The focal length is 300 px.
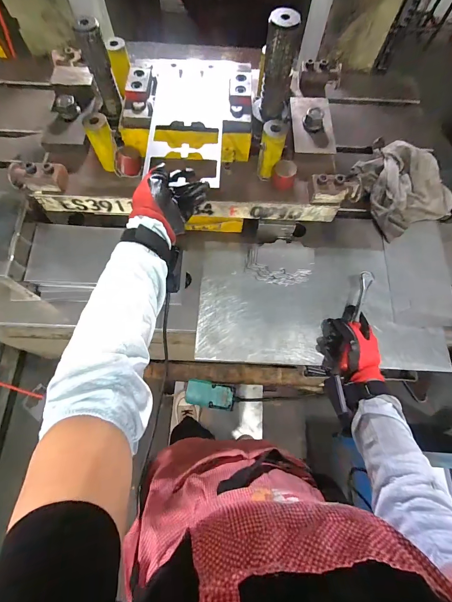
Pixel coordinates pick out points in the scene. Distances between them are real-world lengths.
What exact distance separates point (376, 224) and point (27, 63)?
127.9 cm

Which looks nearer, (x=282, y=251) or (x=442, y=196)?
(x=282, y=251)

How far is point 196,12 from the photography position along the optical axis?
1862 mm

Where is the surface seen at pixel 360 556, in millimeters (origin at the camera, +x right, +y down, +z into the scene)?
(90, 170, 207)

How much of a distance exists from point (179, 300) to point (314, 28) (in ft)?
3.10

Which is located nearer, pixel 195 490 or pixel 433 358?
pixel 195 490

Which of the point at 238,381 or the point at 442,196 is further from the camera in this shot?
the point at 238,381

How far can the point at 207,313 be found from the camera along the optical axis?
618 mm

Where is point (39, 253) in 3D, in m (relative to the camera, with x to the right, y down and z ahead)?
(-0.356, -0.092, 0.571)

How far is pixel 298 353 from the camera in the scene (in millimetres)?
598

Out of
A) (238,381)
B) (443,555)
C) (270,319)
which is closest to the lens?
(443,555)

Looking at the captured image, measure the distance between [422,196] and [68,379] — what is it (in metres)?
0.81

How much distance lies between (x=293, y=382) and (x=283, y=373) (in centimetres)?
5.8

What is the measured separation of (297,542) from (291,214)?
0.50 m

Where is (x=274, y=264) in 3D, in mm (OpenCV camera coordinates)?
(100, -77, 613)

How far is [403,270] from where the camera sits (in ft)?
2.17

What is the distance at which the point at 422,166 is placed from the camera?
2.248ft

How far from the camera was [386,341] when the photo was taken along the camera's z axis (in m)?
0.60

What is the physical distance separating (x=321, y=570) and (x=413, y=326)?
0.53 metres

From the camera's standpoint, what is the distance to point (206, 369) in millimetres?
1304

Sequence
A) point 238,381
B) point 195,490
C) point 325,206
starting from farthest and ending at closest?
point 238,381 → point 325,206 → point 195,490

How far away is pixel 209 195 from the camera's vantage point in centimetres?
57.2

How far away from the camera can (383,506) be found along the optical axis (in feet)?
1.21
